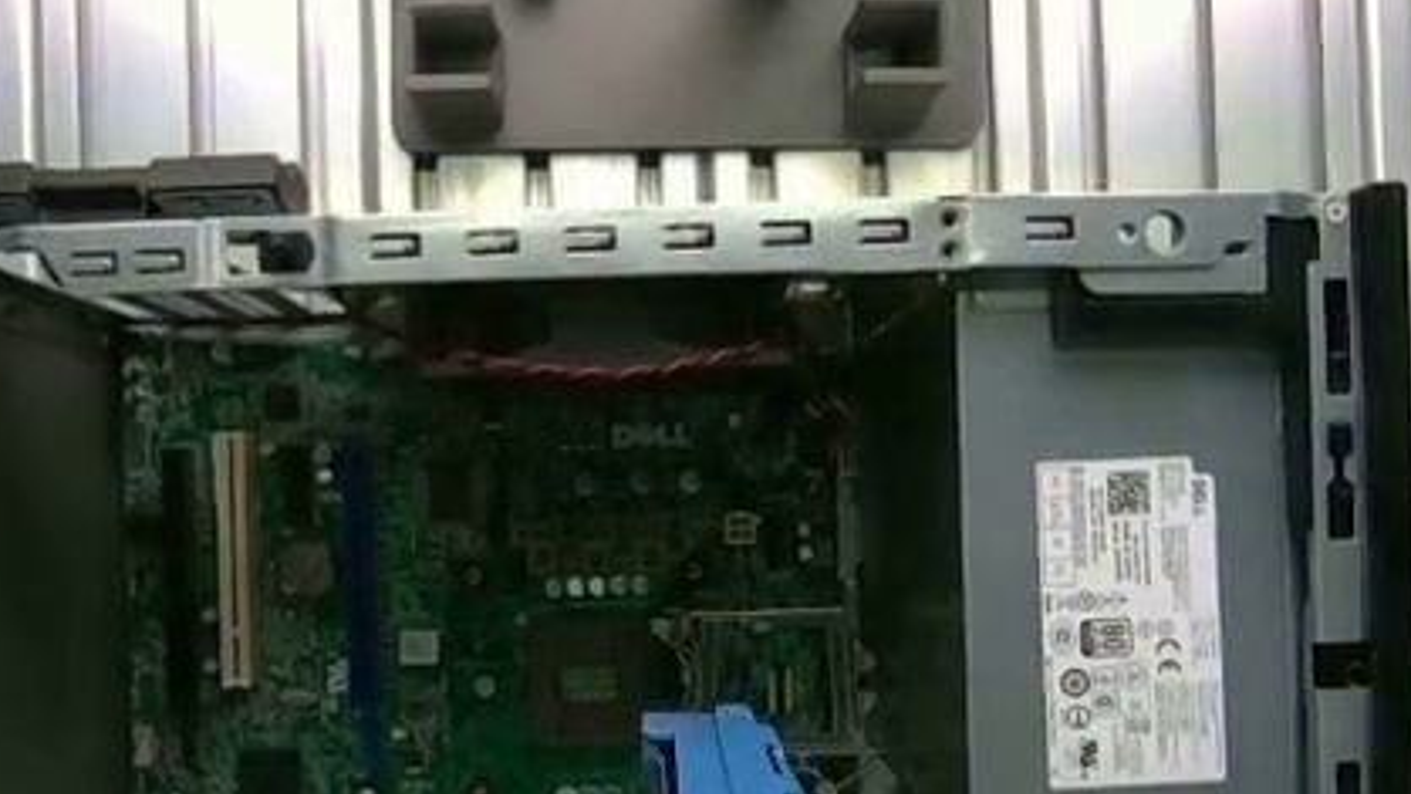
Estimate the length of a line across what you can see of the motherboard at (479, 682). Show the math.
Actual size: about 24.6 cm
Edge pixels: (134, 690), (860, 674)
Size in the image = sqrt((860 - 134)^2 + (690 - 674)^2) = 726 px
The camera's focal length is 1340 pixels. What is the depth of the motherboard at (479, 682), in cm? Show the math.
Depth = focal length * actual size / size in the image = 1340 * 24.6 / 726 = 45.4 cm
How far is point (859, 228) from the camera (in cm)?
30.0
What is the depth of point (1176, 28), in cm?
47.4
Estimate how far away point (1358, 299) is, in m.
0.306
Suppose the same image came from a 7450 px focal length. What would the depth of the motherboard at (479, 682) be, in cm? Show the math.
Depth = focal length * actual size / size in the image = 7450 * 24.6 / 726 = 252.4 cm
